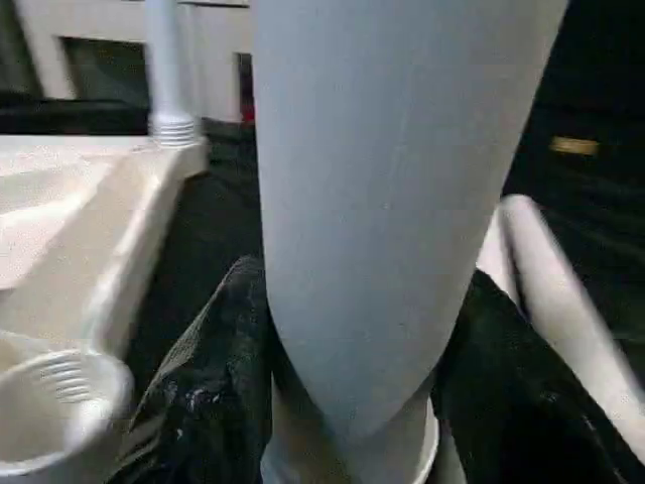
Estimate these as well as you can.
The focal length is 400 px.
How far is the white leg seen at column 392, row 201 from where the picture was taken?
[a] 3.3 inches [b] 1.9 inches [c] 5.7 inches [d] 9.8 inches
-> b
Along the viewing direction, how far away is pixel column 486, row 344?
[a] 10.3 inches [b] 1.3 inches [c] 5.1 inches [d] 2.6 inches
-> d
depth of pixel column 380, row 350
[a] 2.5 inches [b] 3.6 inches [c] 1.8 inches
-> a
